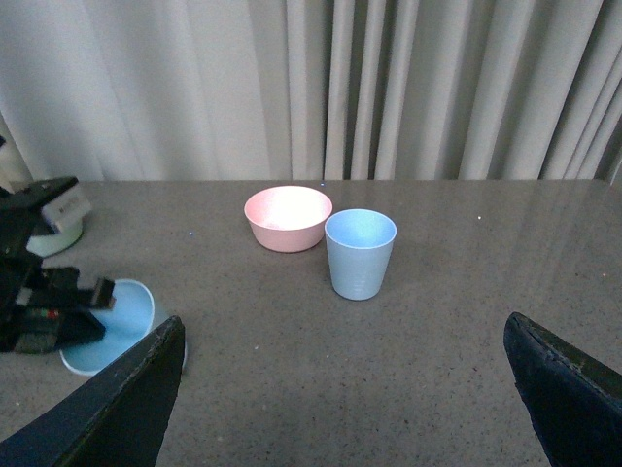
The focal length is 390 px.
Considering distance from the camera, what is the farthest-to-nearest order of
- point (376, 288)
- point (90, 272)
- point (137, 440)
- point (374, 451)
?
point (90, 272) → point (376, 288) → point (374, 451) → point (137, 440)

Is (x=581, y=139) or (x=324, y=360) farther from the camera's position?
(x=581, y=139)

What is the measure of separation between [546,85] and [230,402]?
2.103 ft

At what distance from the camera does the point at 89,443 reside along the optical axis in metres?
0.06

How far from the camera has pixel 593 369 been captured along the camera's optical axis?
0.08 meters

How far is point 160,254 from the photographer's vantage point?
1.723 ft

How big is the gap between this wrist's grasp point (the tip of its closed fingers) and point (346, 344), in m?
0.30

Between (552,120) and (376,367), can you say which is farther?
(552,120)

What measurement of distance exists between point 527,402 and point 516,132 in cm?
69.1

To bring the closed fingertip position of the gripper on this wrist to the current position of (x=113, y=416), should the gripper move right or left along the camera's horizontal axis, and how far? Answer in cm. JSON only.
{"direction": "left", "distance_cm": 4.3}

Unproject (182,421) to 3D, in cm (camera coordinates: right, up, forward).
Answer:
(-10.8, -15.3, 32.0)

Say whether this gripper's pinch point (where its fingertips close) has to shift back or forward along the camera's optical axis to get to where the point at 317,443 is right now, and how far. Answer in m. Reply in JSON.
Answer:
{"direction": "forward", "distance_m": 0.204}

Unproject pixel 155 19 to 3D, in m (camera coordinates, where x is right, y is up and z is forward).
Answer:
(-0.234, 0.328, 0.576)

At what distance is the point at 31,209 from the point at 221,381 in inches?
8.14

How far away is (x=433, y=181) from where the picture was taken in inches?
28.48

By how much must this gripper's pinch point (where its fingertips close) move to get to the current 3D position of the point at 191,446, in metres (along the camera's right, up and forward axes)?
(-0.102, -0.142, 0.203)

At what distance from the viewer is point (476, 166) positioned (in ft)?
2.28

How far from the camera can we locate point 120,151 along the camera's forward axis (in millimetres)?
707

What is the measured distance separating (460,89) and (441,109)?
0.04 meters

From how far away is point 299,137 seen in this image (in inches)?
25.86

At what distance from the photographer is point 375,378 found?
354mm

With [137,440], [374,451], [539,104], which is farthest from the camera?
[539,104]

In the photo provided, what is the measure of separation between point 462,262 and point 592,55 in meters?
0.38

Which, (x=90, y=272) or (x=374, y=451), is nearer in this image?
(x=374, y=451)

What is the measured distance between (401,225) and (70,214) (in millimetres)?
435

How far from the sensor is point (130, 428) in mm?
74

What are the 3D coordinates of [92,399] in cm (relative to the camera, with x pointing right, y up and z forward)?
(-3.9, -2.9, 6.9)
